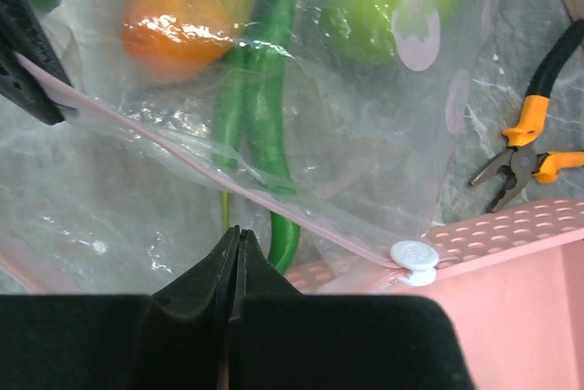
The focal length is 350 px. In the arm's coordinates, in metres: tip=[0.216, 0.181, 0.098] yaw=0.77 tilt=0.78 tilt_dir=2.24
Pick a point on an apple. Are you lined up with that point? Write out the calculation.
Apple: at (354, 19)
Spot straight below the gripper: (232, 207)
Gap right in the image ~ 0.075 m
Gap up in the image ~ 0.117 m
Image right, in the arm's axes = (cos(yaw), sin(yaw)) = (cos(0.77), sin(0.77)) = (0.718, 0.696)
Image up, in the arm's axes = (-sin(yaw), cos(yaw)) = (-0.696, 0.718)
Move = gap right * image right + gap up * image up = 0.075 * (0.718, 0.696) + 0.117 * (-0.696, 0.718) = (-0.028, 0.136) m
Goal = tip + move = (0.216, 0.181) + (-0.028, 0.136) = (0.188, 0.317) m
Distance to move = sqrt((-0.028)**2 + 0.136**2) = 0.139 m
Lined up (within 0.02 m)? 0.139 >= 0.02, so no
